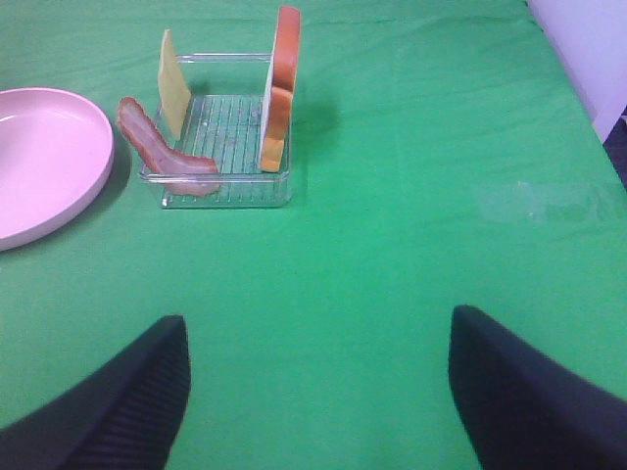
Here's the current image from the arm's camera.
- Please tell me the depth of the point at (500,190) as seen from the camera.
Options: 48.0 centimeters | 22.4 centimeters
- 48.0 centimeters
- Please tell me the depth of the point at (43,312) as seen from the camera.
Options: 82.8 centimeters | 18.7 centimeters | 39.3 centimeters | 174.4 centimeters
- 39.3 centimeters
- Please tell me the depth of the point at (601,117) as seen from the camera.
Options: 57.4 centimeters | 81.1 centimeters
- 57.4 centimeters
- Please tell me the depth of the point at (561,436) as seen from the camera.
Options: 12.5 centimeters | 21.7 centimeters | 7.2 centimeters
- 7.2 centimeters
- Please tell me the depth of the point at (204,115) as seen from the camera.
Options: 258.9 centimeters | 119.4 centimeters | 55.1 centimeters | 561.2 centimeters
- 55.1 centimeters
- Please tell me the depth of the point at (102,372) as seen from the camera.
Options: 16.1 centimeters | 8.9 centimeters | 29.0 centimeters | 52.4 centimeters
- 8.9 centimeters
